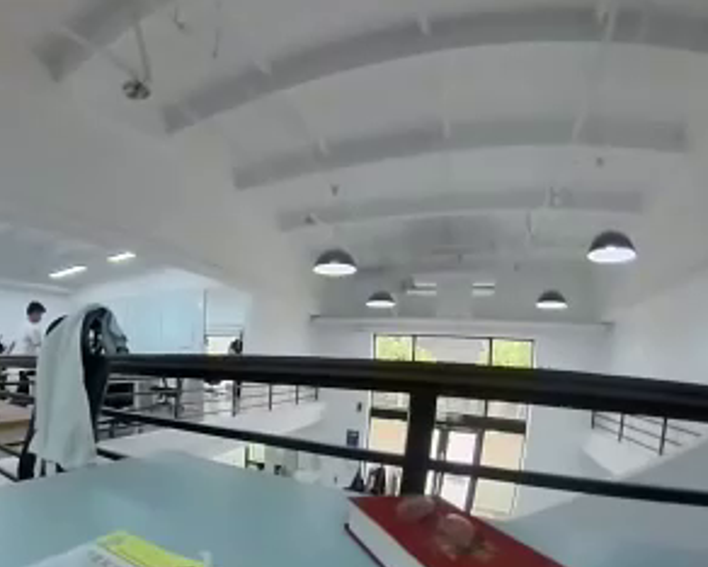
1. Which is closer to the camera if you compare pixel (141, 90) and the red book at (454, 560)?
The red book at (454, 560)
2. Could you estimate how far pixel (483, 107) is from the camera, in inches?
165.3 in
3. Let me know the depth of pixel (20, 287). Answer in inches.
176.3 in
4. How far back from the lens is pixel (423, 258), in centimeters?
677.8 cm
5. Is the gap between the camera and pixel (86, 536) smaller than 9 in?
No
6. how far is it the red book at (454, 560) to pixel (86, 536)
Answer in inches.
18.7 in
